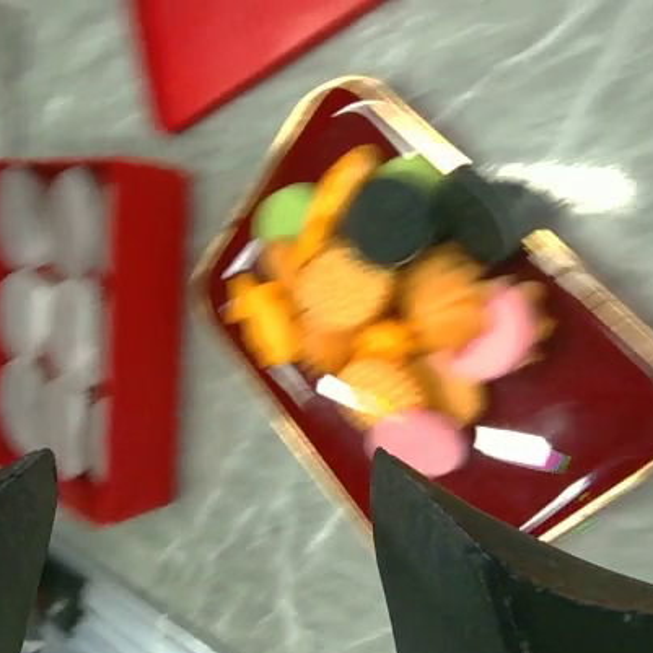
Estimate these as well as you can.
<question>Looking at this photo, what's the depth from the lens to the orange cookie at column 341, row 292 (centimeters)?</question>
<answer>31.8 centimeters</answer>
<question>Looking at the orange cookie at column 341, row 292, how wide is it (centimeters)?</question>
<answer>4.4 centimeters</answer>
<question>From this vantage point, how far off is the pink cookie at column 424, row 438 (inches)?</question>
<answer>12.3 inches</answer>
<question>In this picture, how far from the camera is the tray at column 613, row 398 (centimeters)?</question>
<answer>27.3 centimeters</answer>
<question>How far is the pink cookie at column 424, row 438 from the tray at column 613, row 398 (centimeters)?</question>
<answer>8.3 centimeters</answer>
